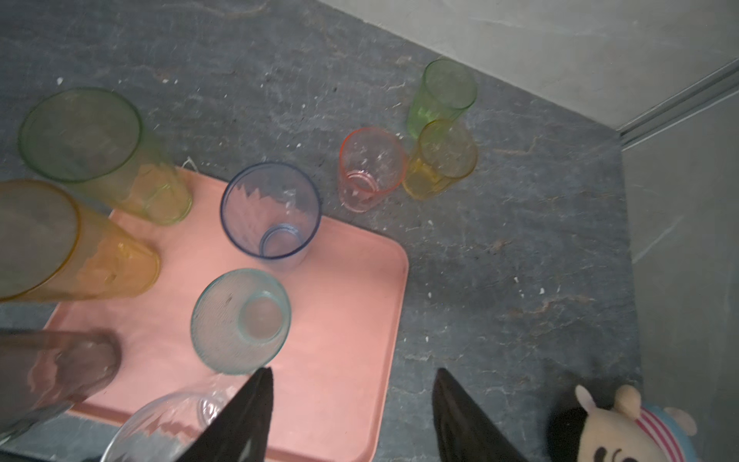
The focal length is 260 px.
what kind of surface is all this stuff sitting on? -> It's a dark grey surface with a veined, stone-like pattern.
Find the real distance, not the image one, between the surface at <249, 86> and the surface at <659, 260>. Answer in centimetres. -> Somewhere around 78.4 centimeters.
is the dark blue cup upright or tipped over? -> upright
What's the spatial distance between the tray at <339, 304> and the surface at <462, 291>? Answer in centimetres. -> About 18.7 centimeters apart.
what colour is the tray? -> The tray is pink.
